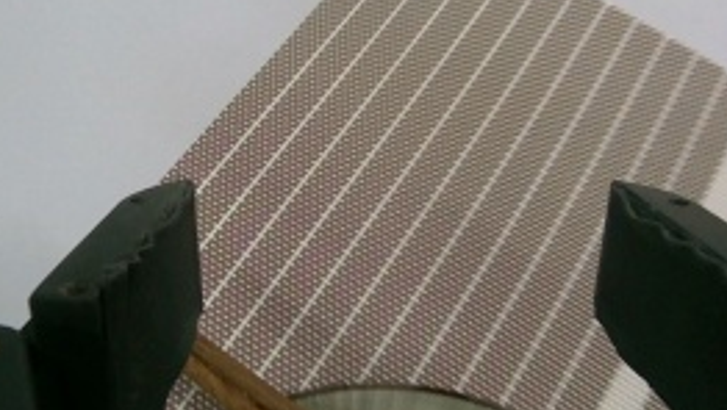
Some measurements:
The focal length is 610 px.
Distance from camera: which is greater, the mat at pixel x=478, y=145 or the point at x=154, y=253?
The mat at pixel x=478, y=145.
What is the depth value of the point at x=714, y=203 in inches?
8.2 in.
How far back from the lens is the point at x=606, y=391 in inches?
7.3 in.
